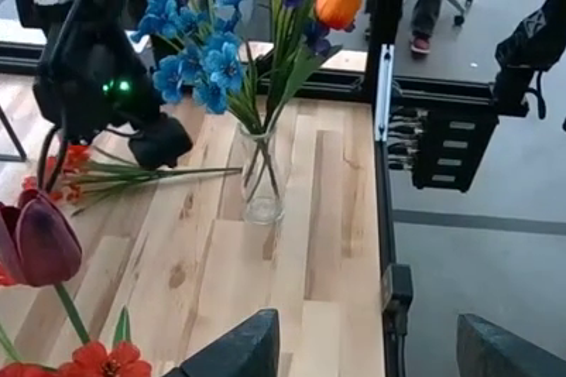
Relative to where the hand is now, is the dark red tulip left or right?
left
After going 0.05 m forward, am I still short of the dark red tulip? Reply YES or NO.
YES
